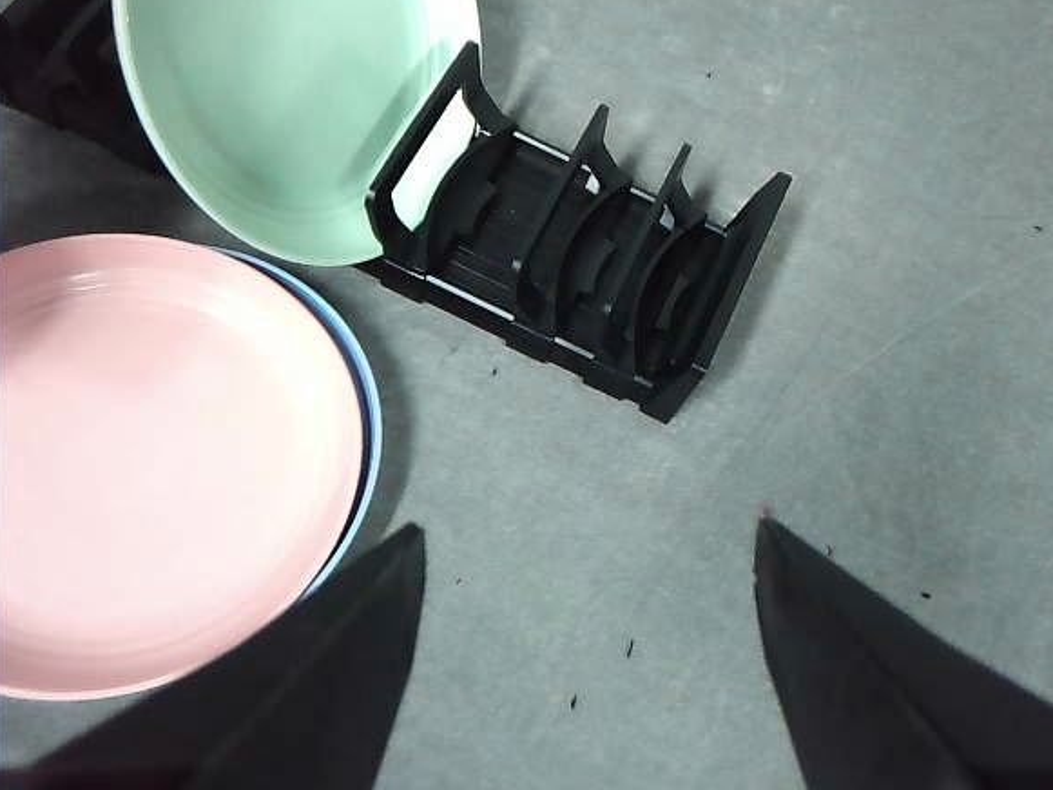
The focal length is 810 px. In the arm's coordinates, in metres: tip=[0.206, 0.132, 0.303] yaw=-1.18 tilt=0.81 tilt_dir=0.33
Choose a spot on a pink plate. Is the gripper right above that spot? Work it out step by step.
Pink plate: at (160, 453)
Going straight down, the gripper lands at: (541, 671)
Gap right in the image ≈ -0.182 m
Gap up in the image ≈ 0.091 m
Image right, in the arm's axes = (cos(yaw), sin(yaw)) = (cos(-1.18), sin(-1.18)) = (0.381, -0.925)
Image up, in the arm's axes = (-sin(yaw), cos(yaw)) = (0.925, 0.381)
Move = gap right · image right + gap up · image up = -0.182 · (0.381, -0.925) + 0.091 · (0.925, 0.381) = (0.015, 0.203) m
Target = tip + move = (0.206, 0.132) + (0.015, 0.203) = (0.221, 0.335) m
Distance to move = √(0.015² + 0.203²) = 0.204 m
Lined up (within 0.02 m)? 0.204 ≥ 0.02, so no
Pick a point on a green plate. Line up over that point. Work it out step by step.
Green plate: at (294, 73)
Going straight down, the gripper lands at: (541, 671)
Gap right in the image ≈ -0.130 m
Gap up in the image ≈ 0.258 m
Image right, in the arm's axes = (cos(yaw), sin(yaw)) = (cos(-1.18), sin(-1.18)) = (0.381, -0.925)
Image up, in the arm's axes = (-sin(yaw), cos(yaw)) = (0.925, 0.381)
Move = gap right · image right + gap up · image up = -0.130 · (0.381, -0.925) + 0.258 · (0.925, 0.381) = (0.189, 0.219) m
Target = tip + move = (0.206, 0.132) + (0.189, 0.219) = (0.395, 0.351) m
Distance to move = √(0.189² + 0.219²) = 0.289 m
Lined up to begin with (within 0.02 m)? 0.289 ≥ 0.02, so no
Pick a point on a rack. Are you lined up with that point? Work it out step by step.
Rack: at (575, 254)
Going straight down, the gripper lands at: (541, 671)
Gap right in the image ≈ 0.008 m
Gap up in the image ≈ 0.206 m
Image right, in the arm's axes = (cos(yaw), sin(yaw)) = (cos(-1.18), sin(-1.18)) = (0.381, -0.925)
Image up, in the arm's axes = (-sin(yaw), cos(yaw)) = (0.925, 0.381)
Move = gap right · image right + gap up · image up = 0.008 · (0.381, -0.925) + 0.206 · (0.925, 0.381) = (0.194, 0.071) m
Target = tip + move = (0.206, 0.132) + (0.194, 0.071) = (0.400, 0.203) m
Distance to move = √(0.194² + 0.071²) = 0.207 m
Lined up (within 0.02 m)? 0.207 ≥ 0.02, so no
